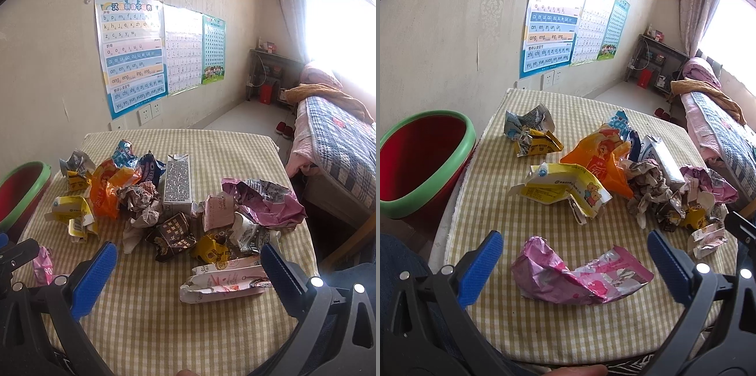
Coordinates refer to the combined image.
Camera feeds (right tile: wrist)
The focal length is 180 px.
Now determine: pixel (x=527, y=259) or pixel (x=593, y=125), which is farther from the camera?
Pixel (x=593, y=125)
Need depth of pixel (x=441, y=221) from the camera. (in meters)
Approx. 0.195 metres
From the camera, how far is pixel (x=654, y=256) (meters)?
Approx. 0.091 metres
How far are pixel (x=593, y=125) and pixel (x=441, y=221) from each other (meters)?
Approx. 0.340 metres
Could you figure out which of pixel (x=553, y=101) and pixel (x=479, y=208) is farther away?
Pixel (x=553, y=101)
